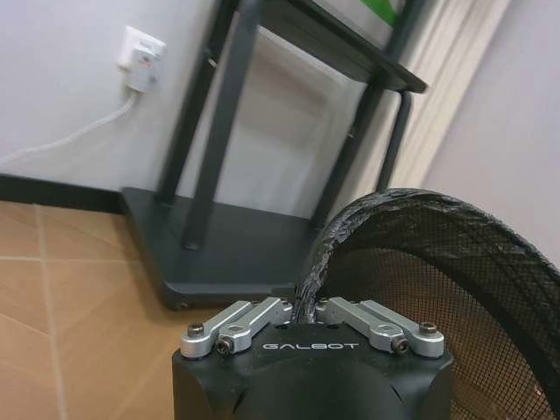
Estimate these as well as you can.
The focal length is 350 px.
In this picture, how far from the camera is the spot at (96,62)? ~29 in
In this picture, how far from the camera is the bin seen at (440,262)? ~11 in
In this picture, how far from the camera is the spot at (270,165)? ~44 in
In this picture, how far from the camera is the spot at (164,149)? ~35 in
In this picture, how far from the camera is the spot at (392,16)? ~44 in
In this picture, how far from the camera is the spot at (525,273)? ~10 in
